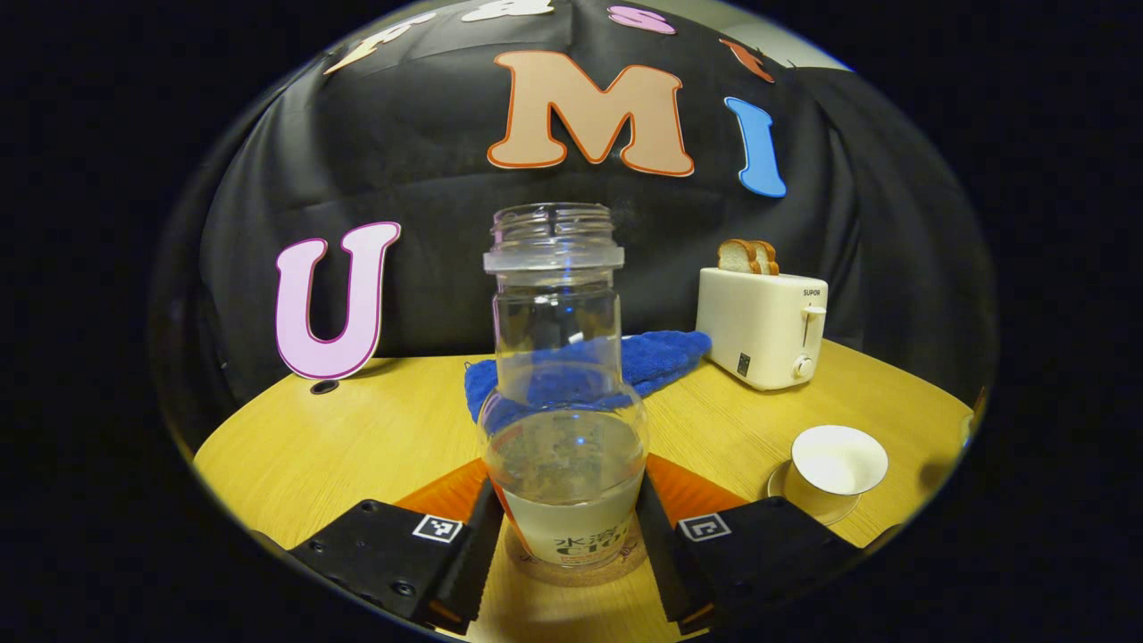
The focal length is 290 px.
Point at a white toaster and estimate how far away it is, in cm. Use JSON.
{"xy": [760, 309], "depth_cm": 27.8}
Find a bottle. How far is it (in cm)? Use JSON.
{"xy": [561, 421], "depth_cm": 7.7}
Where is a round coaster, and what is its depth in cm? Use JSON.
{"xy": [775, 485], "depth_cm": 12.6}
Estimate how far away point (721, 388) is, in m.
0.32
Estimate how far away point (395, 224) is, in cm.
36.8
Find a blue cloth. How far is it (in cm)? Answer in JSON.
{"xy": [661, 354], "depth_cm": 34.8}
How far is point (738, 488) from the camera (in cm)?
15.1
